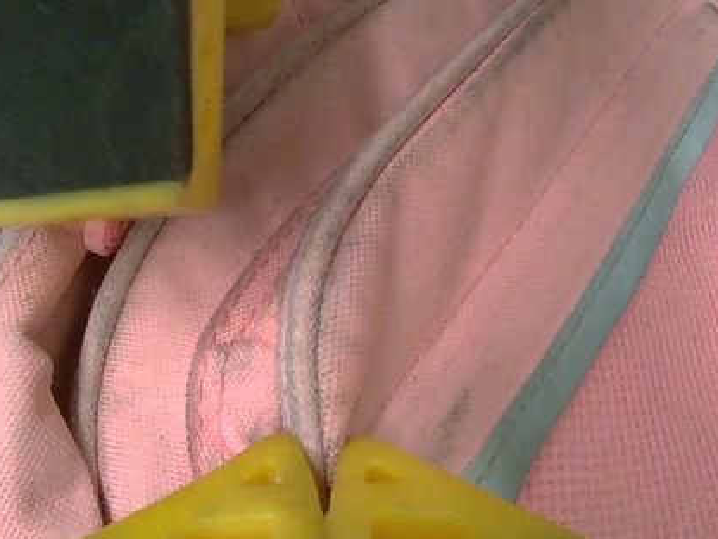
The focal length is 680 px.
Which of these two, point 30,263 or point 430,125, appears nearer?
point 30,263

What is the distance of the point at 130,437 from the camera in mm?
114

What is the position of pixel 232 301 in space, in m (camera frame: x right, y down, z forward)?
(-0.023, 0.006, 0.124)

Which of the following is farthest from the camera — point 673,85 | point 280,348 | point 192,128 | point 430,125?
point 673,85

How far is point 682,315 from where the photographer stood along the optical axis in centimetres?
17.7

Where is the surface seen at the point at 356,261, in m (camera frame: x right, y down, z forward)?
(-0.001, -0.001, 0.113)

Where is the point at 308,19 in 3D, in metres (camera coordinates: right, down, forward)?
(-0.013, -0.064, 0.170)

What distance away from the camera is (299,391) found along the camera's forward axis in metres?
0.097

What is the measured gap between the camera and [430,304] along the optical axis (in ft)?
0.424

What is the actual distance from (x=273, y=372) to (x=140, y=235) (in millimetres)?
39

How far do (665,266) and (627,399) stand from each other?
4.2 centimetres

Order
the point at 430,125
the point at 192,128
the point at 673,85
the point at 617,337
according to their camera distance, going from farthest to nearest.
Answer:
the point at 673,85 > the point at 617,337 > the point at 430,125 > the point at 192,128

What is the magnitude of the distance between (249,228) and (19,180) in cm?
5.6

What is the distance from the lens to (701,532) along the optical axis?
15.1 cm

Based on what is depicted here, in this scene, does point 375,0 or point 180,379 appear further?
point 375,0

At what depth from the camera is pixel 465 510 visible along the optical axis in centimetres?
7.3

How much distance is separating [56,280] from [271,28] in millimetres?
83

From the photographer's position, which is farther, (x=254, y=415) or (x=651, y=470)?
(x=651, y=470)

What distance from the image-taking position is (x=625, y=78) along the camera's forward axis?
19.3cm

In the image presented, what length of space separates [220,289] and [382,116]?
0.060 metres

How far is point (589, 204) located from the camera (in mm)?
167

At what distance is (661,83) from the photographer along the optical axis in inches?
7.91

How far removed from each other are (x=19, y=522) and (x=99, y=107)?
69 mm
